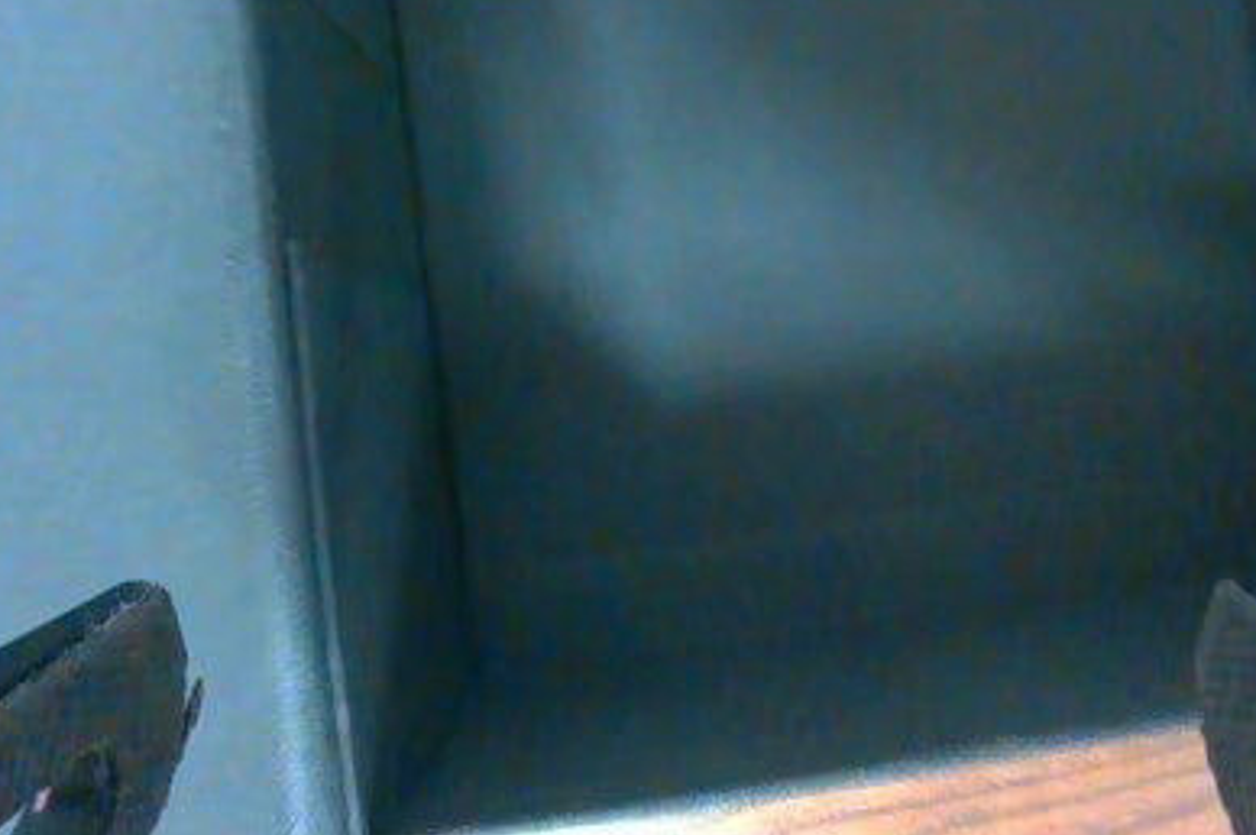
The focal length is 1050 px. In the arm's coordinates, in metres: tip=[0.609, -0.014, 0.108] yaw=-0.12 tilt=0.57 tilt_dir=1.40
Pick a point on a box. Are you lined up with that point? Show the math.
Box: at (681, 202)
Going straight down, the gripper lands at: (660, 533)
Offset right in the picture ~ 0.004 m
Offset up in the picture ~ 0.067 m
Picture right, in the arm's axes = (cos(yaw), sin(yaw)) = (cos(-0.12), sin(-0.12)) = (0.993, -0.120)
Picture up, in the arm's axes = (-sin(yaw), cos(yaw)) = (0.120, 0.993)
Move = offset right * picture right + offset up * picture up = 0.004 * (0.993, -0.120) + 0.067 * (0.120, 0.993) = (0.012, 0.066) m
Goal = tip + move = (0.609, -0.014) + (0.012, 0.066) = (0.621, 0.052) m
Length of the move = sqrt(0.012**2 + 0.066**2) = 0.067 m
Lined up (within 0.02 m)? 0.067 >= 0.02, so no
